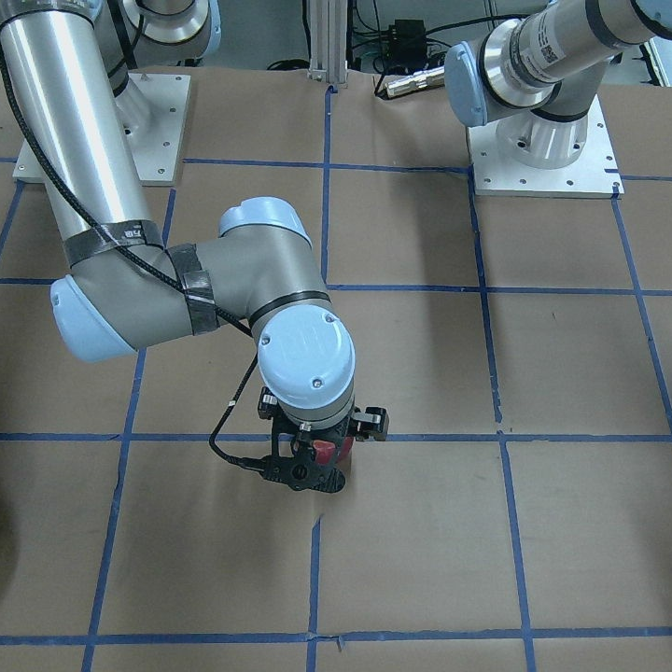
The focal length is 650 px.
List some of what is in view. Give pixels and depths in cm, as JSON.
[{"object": "aluminium frame post", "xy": [328, 21], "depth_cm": 109.2}]
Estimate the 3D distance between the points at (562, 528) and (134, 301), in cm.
57.6
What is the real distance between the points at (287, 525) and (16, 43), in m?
0.567
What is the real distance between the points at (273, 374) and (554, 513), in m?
0.477
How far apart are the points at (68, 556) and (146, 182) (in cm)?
58.2
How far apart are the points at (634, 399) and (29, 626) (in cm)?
80.3
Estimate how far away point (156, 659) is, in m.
0.716
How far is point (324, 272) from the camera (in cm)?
98.5
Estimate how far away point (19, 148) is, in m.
1.078
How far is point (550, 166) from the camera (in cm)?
109.7
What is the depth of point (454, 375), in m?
0.906
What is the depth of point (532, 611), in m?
0.760
